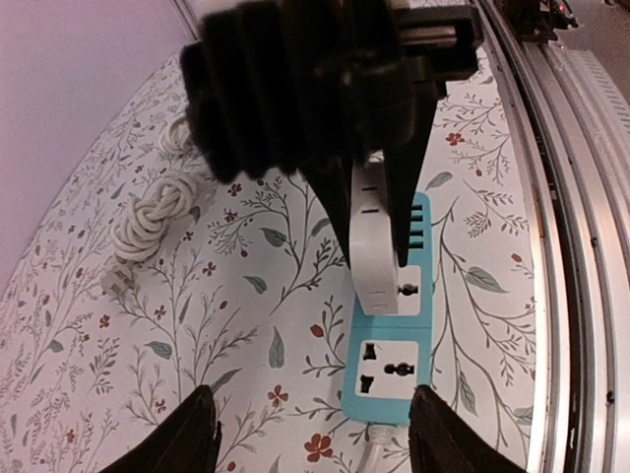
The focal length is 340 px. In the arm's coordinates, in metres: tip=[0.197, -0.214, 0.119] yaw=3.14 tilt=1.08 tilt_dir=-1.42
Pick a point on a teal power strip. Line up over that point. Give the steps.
Teal power strip: at (379, 360)
Spot straight below the gripper: (357, 421)
Gap right in the image ~ 0.014 m
Gap up in the image ~ 0.035 m
Image right, in the arm's axes = (cos(yaw), sin(yaw)) = (cos(3.14), sin(3.14)) = (-1.000, 0.002)
Image up, in the arm's axes = (-sin(yaw), cos(yaw)) = (-0.002, -1.000)
Move = gap right * image right + gap up * image up = 0.014 * (-1.000, 0.002) + 0.035 * (-0.002, -1.000) = (-0.014, -0.035) m
Goal = tip + move = (0.197, -0.214) + (-0.014, -0.035) = (0.183, -0.249) m
Length of the move = sqrt((-0.014)**2 + (-0.035)**2) = 0.038 m
Lined up to begin with (within 0.02 m)? 0.038 >= 0.02, so no
